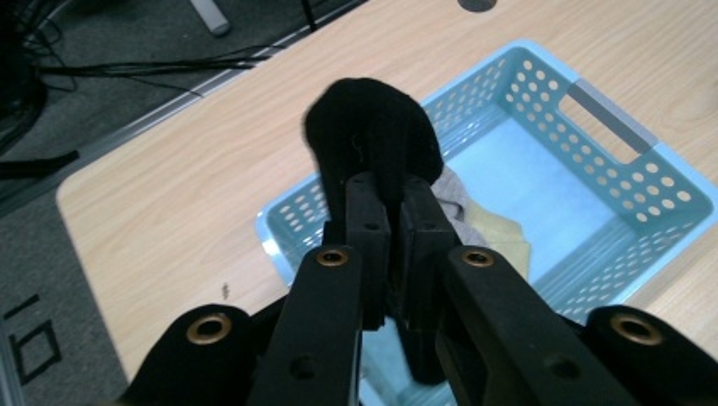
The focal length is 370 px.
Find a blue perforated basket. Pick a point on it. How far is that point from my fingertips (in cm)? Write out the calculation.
Where the fingertips would meet: pixel (391, 209), depth ≈ 11.2 cm
Blue perforated basket: pixel (612, 215), depth ≈ 35.0 cm
Forward = object depth - fingertip depth = 35.0 - 11.2 = 23.8 cm
Right of the fingertips ≈ 23.2 cm
Down from the fingertips ≈ 1.0 cm
Distance = √(forward² + right² + down²) = √(23.8² + 23.2² + 1.0²) = 33.3 cm
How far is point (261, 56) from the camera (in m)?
1.28
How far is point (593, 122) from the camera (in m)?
0.39
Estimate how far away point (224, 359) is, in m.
0.06
